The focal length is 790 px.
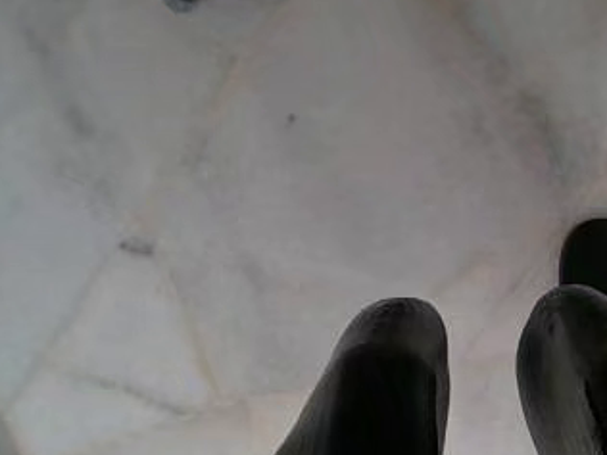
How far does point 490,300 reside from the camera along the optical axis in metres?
0.638

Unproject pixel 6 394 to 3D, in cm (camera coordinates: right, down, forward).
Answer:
(-27.0, 15.5, 76.1)

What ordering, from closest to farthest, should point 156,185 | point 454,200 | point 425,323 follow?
point 425,323 → point 454,200 → point 156,185

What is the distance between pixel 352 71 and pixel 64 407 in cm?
40.0

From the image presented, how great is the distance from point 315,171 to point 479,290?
17.4cm

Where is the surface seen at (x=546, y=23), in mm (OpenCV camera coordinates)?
(201, -170, 630)

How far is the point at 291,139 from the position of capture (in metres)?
0.690

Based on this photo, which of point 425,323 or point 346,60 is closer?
point 425,323

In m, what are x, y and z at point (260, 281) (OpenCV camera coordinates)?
(-0.036, 0.047, 0.695)

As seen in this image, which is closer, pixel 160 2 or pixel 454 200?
pixel 454 200

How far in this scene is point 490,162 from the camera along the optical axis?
64.1 cm

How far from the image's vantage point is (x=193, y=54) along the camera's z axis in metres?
0.717

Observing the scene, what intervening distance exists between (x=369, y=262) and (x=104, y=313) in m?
0.248

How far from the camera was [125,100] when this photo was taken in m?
0.735

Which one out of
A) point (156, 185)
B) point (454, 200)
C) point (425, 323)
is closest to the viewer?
point (425, 323)

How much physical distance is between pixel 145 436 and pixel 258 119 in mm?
301

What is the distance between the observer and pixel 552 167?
2.057 ft

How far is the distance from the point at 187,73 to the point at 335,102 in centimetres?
13.7

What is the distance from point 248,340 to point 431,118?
0.822 feet

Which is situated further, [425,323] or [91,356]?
[91,356]

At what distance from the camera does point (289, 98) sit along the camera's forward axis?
0.691 metres

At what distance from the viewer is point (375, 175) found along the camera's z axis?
26.32 inches

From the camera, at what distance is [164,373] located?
71.7 cm
